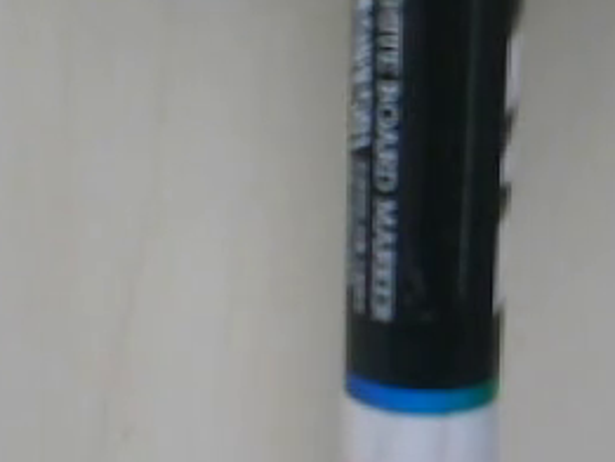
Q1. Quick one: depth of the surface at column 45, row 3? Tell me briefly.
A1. 14.5 cm.

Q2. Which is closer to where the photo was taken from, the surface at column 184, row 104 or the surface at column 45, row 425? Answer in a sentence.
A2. The surface at column 184, row 104 sits closer.

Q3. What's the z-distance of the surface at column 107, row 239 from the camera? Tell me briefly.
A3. Depth: 15.8 cm.

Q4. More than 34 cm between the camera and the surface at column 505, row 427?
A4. No

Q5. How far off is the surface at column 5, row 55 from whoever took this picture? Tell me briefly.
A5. Approximately 14.9 cm.

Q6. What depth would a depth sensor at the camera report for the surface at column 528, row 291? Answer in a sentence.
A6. It's roughly 15.7 cm from the lens.

